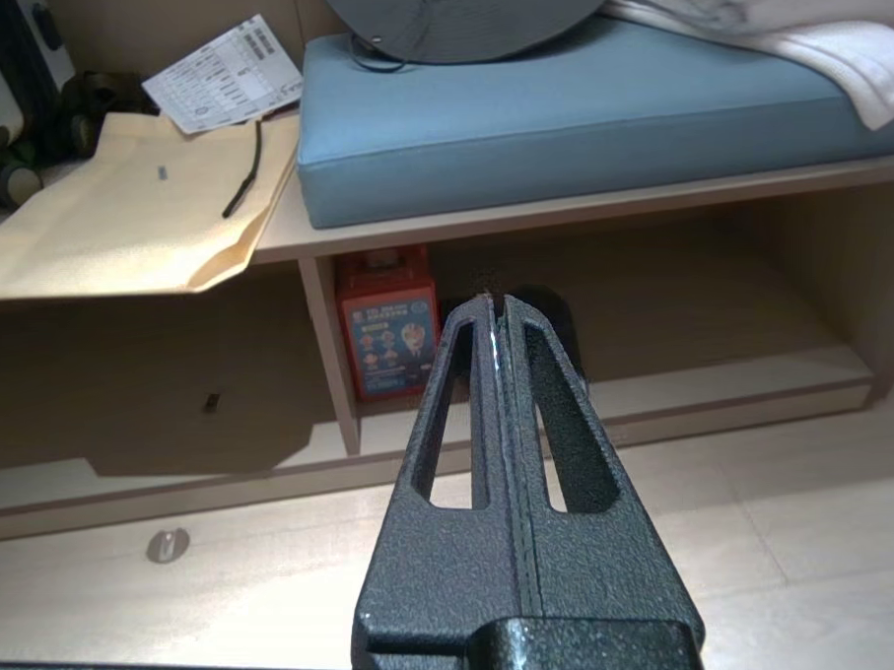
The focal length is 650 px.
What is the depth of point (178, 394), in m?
1.032
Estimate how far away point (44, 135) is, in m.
0.867
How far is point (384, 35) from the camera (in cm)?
80.4
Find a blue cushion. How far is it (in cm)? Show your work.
Location: (637, 105)
Opposite edges: (300, 135), (811, 70)
Span in pixels = √((811 - 300)² + (135 - 70)²) = 515 px
True span ≈ 57.2 cm
Distance = focal length × true span / span in pixels = 650 × 57.2 / 515 = 72.2 cm
